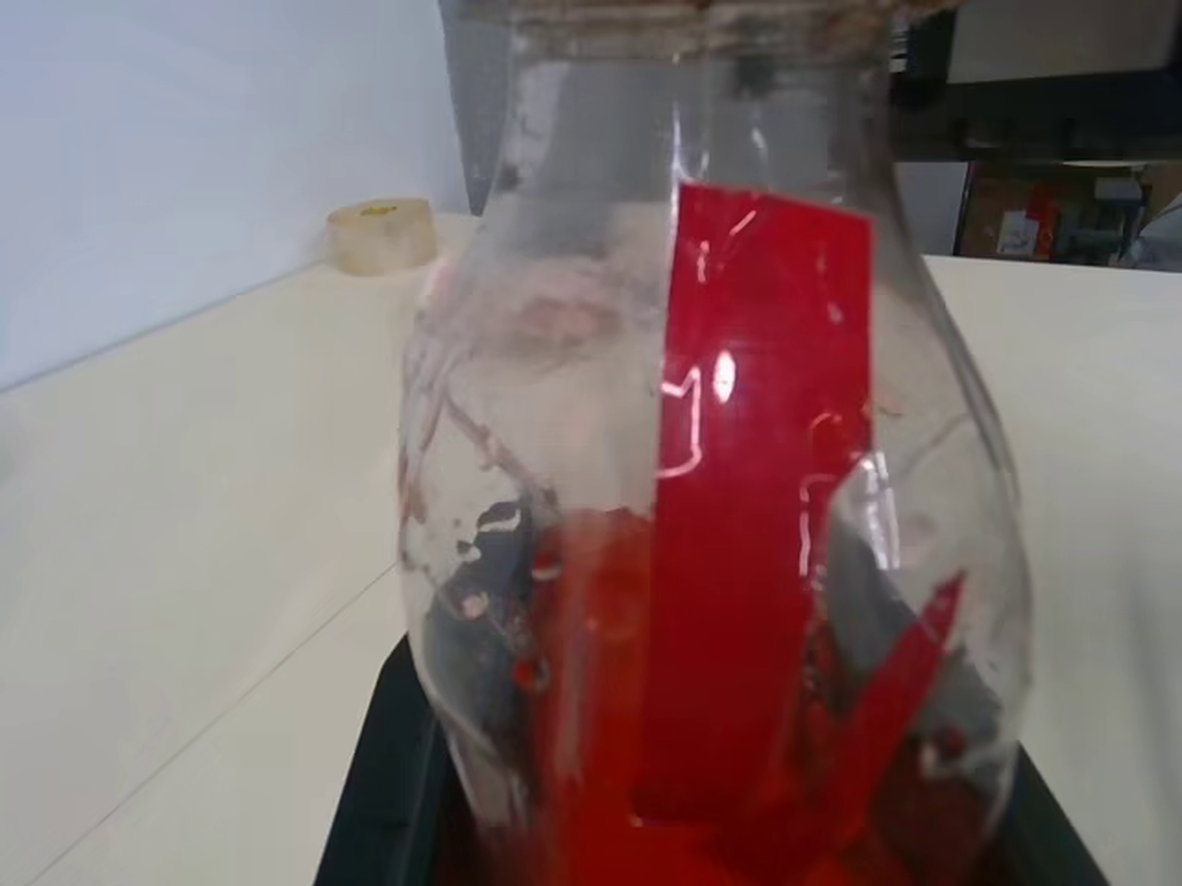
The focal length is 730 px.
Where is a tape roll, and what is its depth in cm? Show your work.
Pixel: (379, 239)
Opposite edges: (330, 246), (432, 226)
Span in the image = √((432 - 330)² + (246 - 226)²) = 104 px
Physical span ≈ 9.8 cm
Depth = focal length × physical span / span in the image = 730 × 9.8 / 104 = 68.8 cm
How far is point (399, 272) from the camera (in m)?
0.692
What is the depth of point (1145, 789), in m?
0.212
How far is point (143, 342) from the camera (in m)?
0.583
